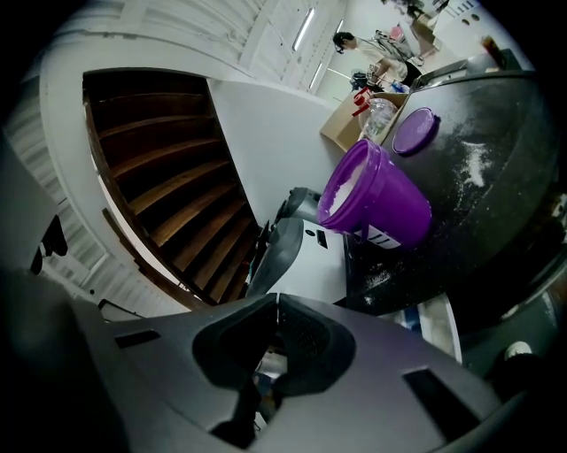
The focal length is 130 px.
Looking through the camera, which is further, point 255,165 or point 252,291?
point 255,165

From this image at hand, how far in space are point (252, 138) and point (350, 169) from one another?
1.406 meters

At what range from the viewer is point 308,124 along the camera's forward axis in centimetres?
110.0

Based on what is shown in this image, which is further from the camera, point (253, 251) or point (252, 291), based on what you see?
point (253, 251)

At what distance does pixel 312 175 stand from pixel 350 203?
4.582 ft

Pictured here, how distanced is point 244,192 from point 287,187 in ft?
1.883

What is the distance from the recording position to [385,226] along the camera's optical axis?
159 mm

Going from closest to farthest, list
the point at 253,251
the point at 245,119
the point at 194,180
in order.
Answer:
the point at 194,180, the point at 245,119, the point at 253,251

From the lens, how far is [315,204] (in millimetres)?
1100

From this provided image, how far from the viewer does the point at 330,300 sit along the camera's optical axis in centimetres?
47.6

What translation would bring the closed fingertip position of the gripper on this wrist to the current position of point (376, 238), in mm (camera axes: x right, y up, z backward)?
(160, 40, -78)

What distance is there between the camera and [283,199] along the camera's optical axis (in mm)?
1659

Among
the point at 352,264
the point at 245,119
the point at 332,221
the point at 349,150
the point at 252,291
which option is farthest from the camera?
the point at 245,119

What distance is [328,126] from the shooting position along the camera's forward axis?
1026 mm

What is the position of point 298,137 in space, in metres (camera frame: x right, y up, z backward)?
(0.181, 0.942, -1.194)

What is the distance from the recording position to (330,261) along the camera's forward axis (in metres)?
0.515

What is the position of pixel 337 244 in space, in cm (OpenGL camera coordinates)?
(28.6, -7.3, -63.0)

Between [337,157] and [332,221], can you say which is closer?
[332,221]

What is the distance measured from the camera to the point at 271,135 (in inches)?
48.29

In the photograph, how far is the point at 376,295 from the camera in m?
0.205

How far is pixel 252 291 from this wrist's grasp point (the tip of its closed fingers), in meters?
0.534

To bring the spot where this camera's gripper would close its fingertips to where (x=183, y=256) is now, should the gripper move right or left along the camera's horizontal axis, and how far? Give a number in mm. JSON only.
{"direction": "left", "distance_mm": 801}

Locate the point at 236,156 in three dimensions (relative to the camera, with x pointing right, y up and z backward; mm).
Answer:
(-522, 874, -1418)

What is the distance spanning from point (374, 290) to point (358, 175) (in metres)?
0.235

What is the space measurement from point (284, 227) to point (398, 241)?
0.475 meters

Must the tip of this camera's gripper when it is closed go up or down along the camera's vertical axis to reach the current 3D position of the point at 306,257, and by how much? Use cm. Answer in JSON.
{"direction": "down", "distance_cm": 5.2}
